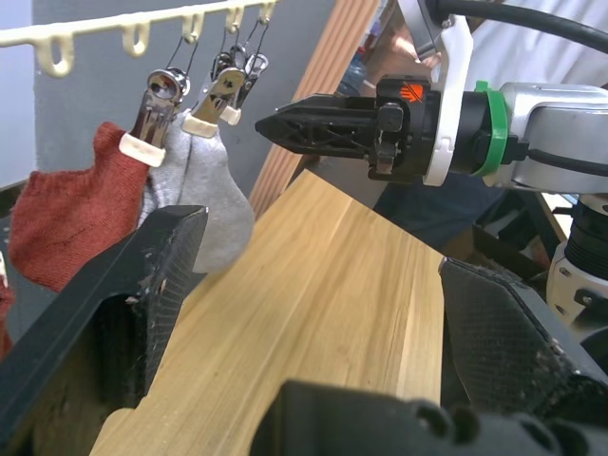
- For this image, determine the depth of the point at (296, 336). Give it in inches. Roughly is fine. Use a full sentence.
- The distance between the lens and the point at (296, 336) is 14 in.
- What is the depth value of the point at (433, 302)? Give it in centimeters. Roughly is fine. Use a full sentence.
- The camera sees the point at (433, 302) at a depth of 52 cm.
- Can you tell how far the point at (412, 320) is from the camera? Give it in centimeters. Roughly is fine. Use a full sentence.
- The camera sees the point at (412, 320) at a depth of 47 cm.
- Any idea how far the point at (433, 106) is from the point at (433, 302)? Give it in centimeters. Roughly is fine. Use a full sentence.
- The distance from the point at (433, 106) to the point at (433, 302) is 38 cm.
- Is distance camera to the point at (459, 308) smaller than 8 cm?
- nope
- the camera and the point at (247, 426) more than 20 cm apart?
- yep
